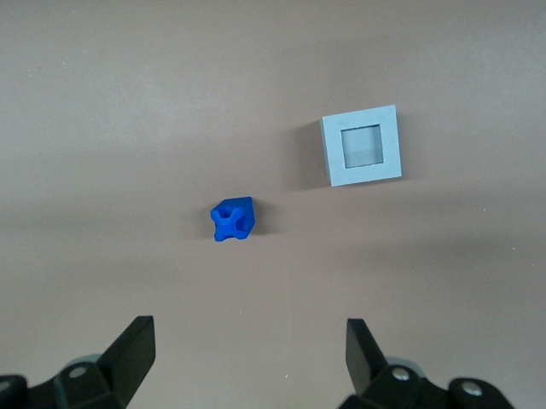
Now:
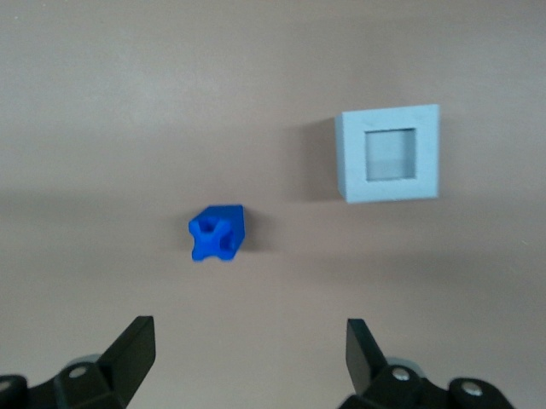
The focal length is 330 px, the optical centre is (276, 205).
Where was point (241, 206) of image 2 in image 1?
[250, 197]
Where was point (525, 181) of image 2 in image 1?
[479, 159]
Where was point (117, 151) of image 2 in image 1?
[148, 161]
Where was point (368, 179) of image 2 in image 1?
[346, 166]
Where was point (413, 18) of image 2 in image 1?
[375, 37]
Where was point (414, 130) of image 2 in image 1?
[379, 126]
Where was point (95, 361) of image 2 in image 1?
on the gripper
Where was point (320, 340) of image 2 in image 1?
[323, 304]
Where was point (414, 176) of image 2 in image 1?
[382, 162]
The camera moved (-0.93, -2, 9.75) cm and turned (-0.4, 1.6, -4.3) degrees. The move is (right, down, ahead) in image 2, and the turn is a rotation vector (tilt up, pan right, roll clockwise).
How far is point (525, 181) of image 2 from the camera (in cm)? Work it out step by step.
Match in image 1: (479, 159)
Lens distortion: small
Without the rotation = (479, 159) rotated by (0.4, -1.6, 4.3) degrees = (470, 172)
Parallax in x = 470 − 525 = -55 px
Pixels from centre = 470 − 276 = 194 px
Depth = (focal length × move right − pixels from centre × move ahead) ÷ parallax = (330 × (-0.93) − 194 × 9.75) ÷ (-55) = (-306.9 − 1891.5) ÷ (-55) = -2198.4 ÷ (-55) = 40.0 cm
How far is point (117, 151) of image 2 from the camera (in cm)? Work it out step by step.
Match in image 1: (148, 161)
Lens distortion: small
Without the rotation = (148, 161) rotated by (0.4, -1.6, 4.3) degrees = (141, 148)
Parallax in x = 141 − 117 = 24 px
Pixels from centre = 141 − 276 = -135 px
Depth = (focal length × move right − pixels from centre × move ahead) ÷ parallax = (330 × (-0.93) − (-135) × 9.75) ÷ 24 = (-306.9 − (-1316.25)) ÷ 24 = 1009.35 ÷ 24 = 42.1 cm
